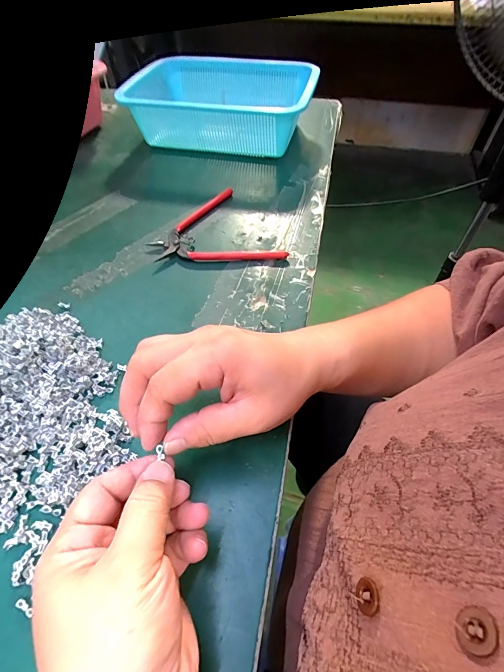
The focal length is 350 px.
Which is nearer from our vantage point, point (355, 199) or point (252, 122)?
point (252, 122)

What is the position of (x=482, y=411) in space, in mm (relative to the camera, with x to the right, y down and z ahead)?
(102, 33, 153)

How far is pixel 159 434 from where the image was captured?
193 millimetres

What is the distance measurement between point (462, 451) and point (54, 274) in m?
0.38

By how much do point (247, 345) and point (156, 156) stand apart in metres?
0.44

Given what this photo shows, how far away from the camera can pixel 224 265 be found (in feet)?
1.20

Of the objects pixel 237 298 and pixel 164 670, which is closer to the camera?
pixel 164 670

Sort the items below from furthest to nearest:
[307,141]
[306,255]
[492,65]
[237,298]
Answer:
[492,65]
[307,141]
[306,255]
[237,298]

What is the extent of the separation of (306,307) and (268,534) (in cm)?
19.1

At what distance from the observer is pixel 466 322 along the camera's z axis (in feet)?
0.88

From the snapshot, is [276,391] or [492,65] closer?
[276,391]

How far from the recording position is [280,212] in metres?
0.42

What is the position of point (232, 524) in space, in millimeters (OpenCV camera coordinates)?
(-12, 118, 218)

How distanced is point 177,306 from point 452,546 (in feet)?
0.90

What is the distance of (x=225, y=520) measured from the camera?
0.22m

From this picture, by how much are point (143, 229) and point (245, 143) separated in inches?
7.87

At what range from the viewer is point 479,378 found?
171 millimetres

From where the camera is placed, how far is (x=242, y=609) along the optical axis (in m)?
0.19

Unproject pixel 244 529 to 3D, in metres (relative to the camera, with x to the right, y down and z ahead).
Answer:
(-0.005, 0.120, 0.216)

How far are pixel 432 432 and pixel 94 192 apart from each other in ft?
1.56

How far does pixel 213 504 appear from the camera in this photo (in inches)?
8.88

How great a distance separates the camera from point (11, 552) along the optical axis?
8.30 inches

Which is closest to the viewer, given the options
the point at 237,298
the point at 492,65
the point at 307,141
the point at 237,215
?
the point at 237,298
